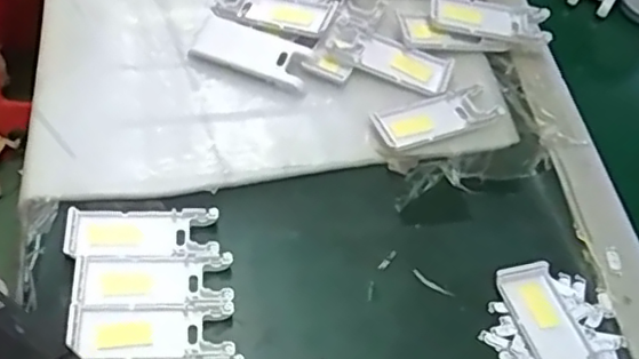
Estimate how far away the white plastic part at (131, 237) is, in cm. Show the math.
Endpoints: (62, 245), (219, 245)
Physical size ≈ 11.1 cm
Size in pixels = 219 − 62 = 157 px
Focal length ≈ 660 px
Distance from the camera = focal length × physical size ÷ size in pixels = 660 × 11.1 ÷ 157 = 46.7 cm
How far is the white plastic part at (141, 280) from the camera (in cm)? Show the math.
Endpoints: (73, 273), (227, 268)
Physical size ≈ 10.5 cm
Size in pixels = √((227 − 73)² + (273 − 268)²) = 154 px
Distance from the camera = focal length × physical size ÷ size in pixels = 660 × 10.5 ÷ 154 = 45.0 cm
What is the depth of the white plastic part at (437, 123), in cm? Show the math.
Endpoints: (379, 138), (498, 104)
Physical size ≈ 10.0 cm
Size in pixels = √((498 − 379)² + (138 − 104)²) = 124 px
Distance from the camera = focal length × physical size ÷ size in pixels = 660 × 10.0 ÷ 124 = 53.2 cm
